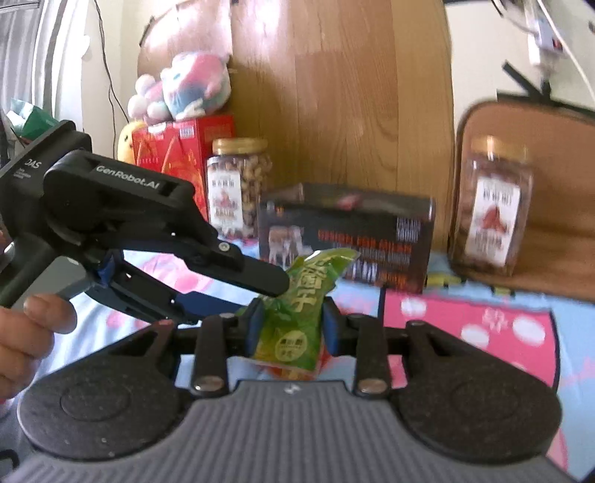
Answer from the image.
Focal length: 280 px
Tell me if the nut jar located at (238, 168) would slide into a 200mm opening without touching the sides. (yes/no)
yes
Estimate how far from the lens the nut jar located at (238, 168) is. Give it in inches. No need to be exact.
15in
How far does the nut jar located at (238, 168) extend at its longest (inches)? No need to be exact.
6in
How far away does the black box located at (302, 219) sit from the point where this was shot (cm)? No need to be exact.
30cm
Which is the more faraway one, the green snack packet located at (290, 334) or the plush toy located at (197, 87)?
the plush toy
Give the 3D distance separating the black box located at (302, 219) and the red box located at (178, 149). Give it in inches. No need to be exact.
11in
